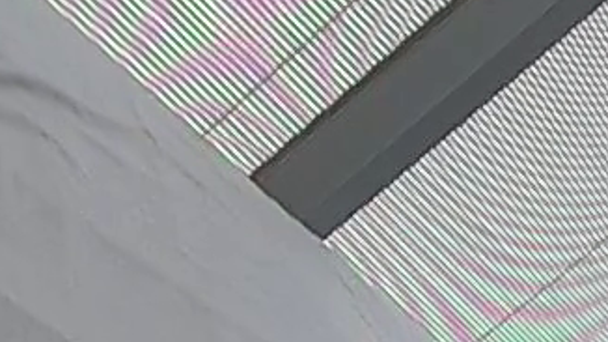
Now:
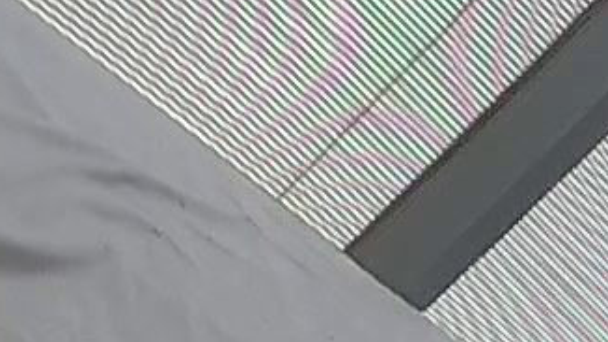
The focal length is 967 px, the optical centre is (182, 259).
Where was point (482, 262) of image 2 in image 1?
[386, 194]
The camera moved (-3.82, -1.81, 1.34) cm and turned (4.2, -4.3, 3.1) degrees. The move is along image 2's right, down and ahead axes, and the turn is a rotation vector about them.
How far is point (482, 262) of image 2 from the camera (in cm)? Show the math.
Match in image 1: (386, 194)
Lens distortion: too large to triangulate
Estimated depth: about 153.4 cm
